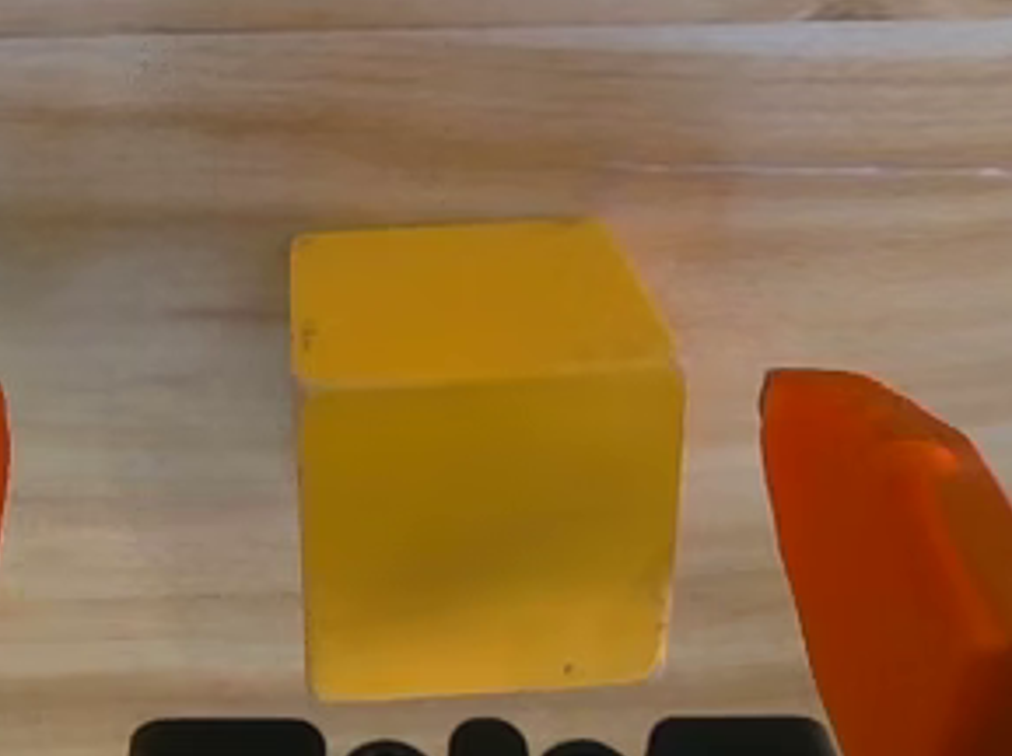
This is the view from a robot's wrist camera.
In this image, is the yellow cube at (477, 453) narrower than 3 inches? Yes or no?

Yes.

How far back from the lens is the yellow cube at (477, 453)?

Roughly 0.132 meters from the viewpoint.

